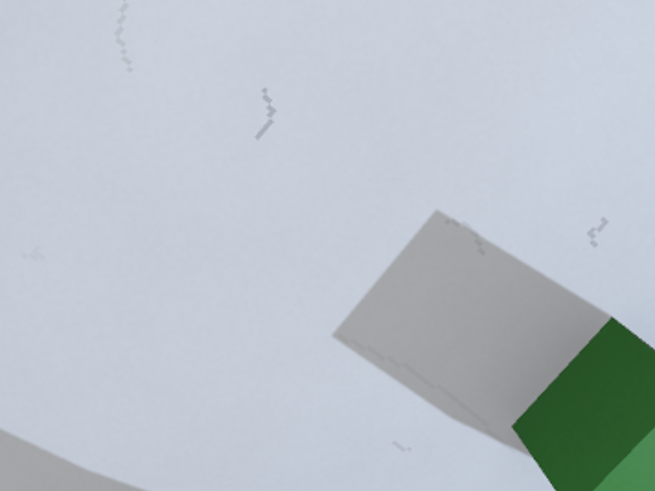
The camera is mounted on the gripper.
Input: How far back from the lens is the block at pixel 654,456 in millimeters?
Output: About 103 mm
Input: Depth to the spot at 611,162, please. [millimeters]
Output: About 113 mm
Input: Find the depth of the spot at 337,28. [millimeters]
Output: About 102 mm
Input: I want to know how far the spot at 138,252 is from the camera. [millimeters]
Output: About 107 mm
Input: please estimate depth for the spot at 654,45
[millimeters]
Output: About 109 mm
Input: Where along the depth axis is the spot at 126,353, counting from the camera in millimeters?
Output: About 111 mm
